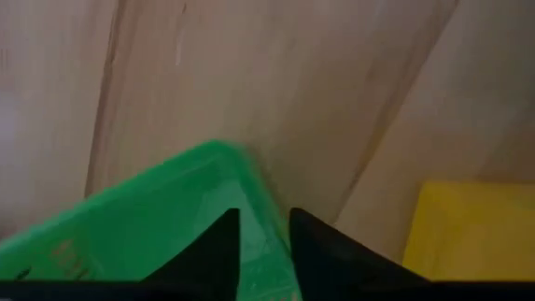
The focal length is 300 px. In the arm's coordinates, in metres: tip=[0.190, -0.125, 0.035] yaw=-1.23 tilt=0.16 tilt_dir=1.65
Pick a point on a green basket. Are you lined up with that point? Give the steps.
Green basket: at (110, 239)
Going straight down, the gripper lands at: (274, 181)
Gap right in the picture ≈ -0.093 m
Gap up in the picture ≈ -0.039 m
Picture right, in the arm's axes = (cos(yaw), sin(yaw)) = (cos(-1.23), sin(-1.23)) = (0.334, -0.942)
Picture up, in the arm's axes = (-sin(yaw), cos(yaw)) = (0.942, 0.334)
Move = gap right * picture right + gap up * picture up = -0.093 * (0.334, -0.942) + (-0.039) * (0.942, 0.334) = (-0.068, 0.075) m
Goal = tip + move = (0.190, -0.125) + (-0.068, 0.075) = (0.122, -0.050) m
Length of the move = sqrt((-0.068)^2 + 0.075^2) = 0.101 m
Lined up (within 0.02 m)? 0.101 >= 0.02, so no
